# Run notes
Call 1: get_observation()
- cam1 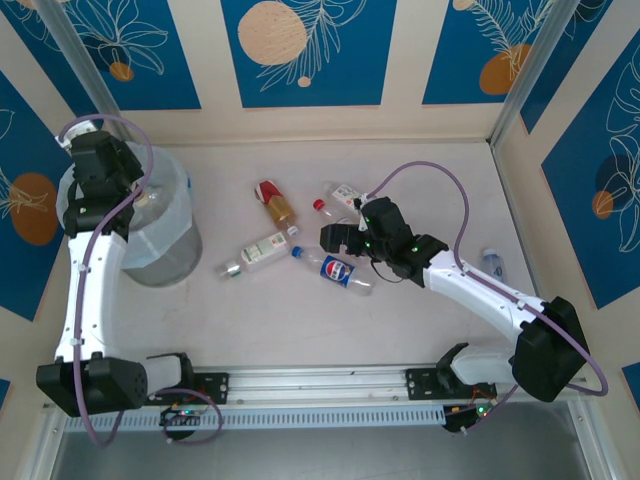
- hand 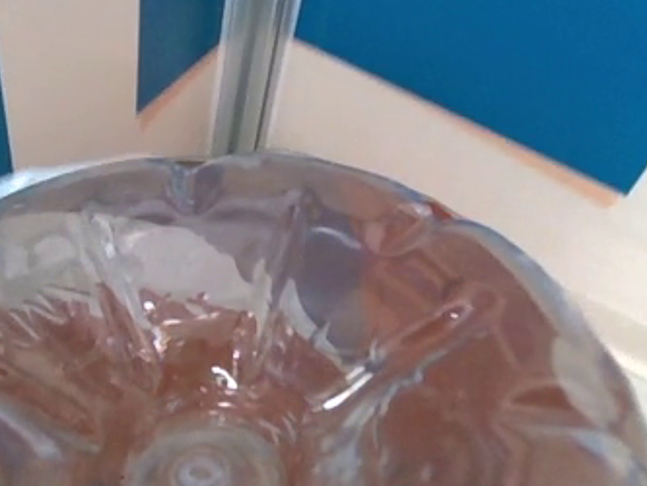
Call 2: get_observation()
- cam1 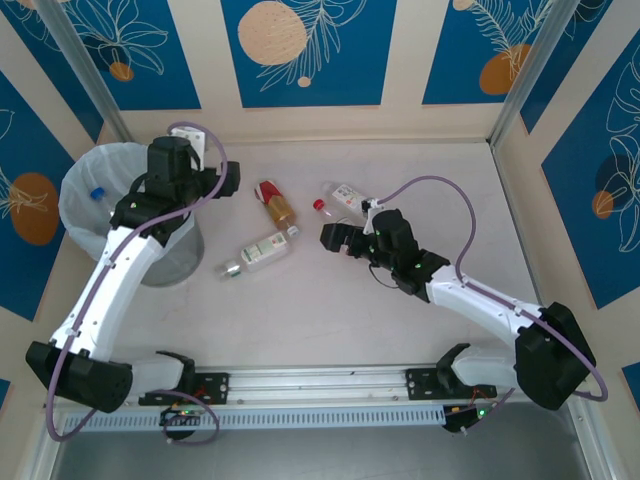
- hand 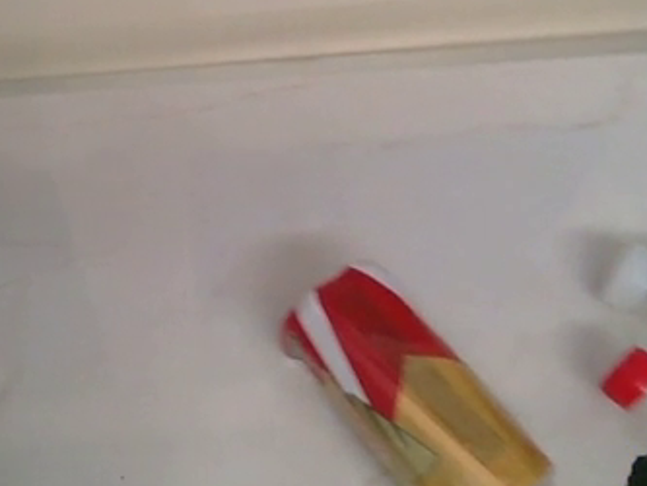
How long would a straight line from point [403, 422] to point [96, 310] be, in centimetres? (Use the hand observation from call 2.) approx. 19.4 centimeters
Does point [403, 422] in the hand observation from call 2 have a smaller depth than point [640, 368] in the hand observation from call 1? yes
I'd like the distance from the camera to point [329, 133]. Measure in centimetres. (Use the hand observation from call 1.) approx. 59.4 centimeters
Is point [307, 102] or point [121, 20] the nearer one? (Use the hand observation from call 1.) point [121, 20]
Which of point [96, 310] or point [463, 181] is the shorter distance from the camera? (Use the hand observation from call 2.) point [96, 310]
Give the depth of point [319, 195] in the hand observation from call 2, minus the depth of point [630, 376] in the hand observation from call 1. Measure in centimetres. -8.2 centimeters
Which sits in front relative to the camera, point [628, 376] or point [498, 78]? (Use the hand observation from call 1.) point [498, 78]
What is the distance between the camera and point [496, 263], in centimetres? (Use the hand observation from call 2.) approx. 49.7 centimeters
